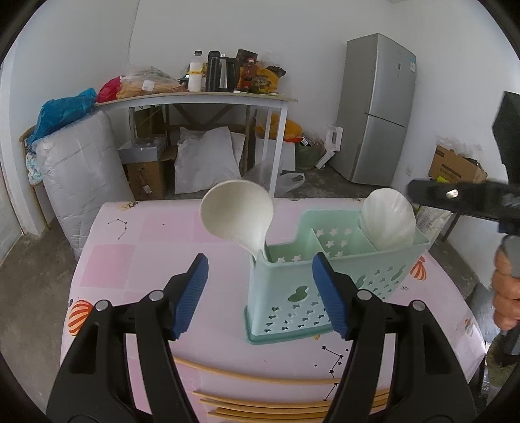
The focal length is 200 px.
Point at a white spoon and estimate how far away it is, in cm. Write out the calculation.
Position in the image: (237, 210)
Edge pixels: (200, 212), (270, 222)
Span in the image = √((270 − 200)² + (222 − 212)²) = 71 px
Real span ≈ 5.3 cm
Distance from the camera = focal length × real span / span in the image = 200 × 5.3 / 71 = 14.9 cm
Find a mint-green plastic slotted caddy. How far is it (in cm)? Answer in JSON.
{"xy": [284, 309], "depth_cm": 14.9}
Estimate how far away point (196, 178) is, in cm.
136.6
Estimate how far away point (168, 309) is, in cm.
6.6
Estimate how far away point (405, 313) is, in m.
0.059
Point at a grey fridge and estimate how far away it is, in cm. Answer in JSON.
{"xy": [374, 110], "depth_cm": 144.2}
